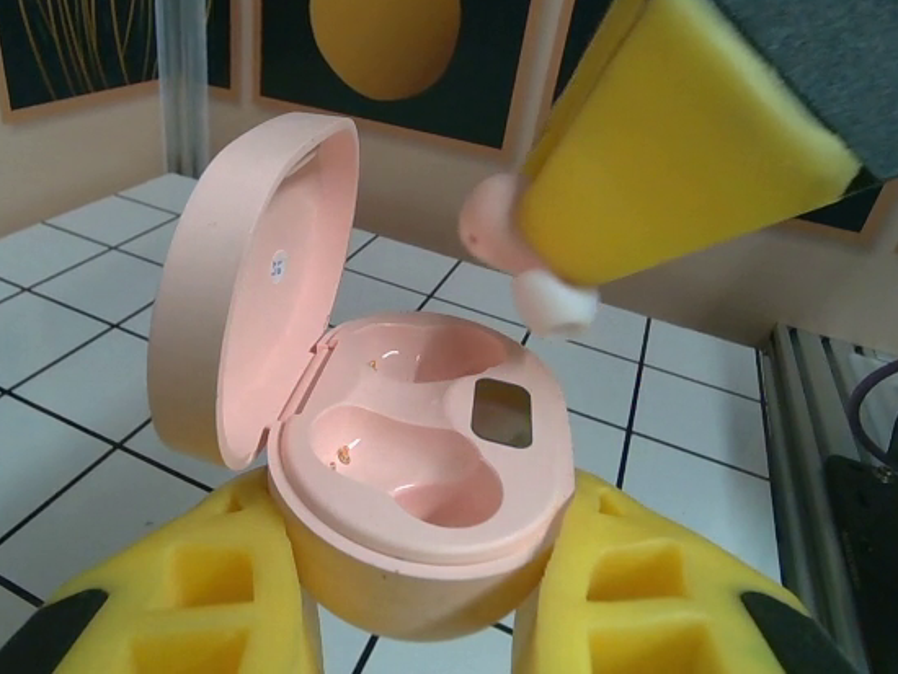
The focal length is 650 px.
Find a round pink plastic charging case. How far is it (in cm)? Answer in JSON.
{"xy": [397, 527], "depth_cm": 6.9}
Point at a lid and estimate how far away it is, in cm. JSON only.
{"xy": [258, 201], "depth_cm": 6.5}
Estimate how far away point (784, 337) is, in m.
0.64
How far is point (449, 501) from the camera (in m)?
0.08
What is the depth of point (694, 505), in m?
0.42
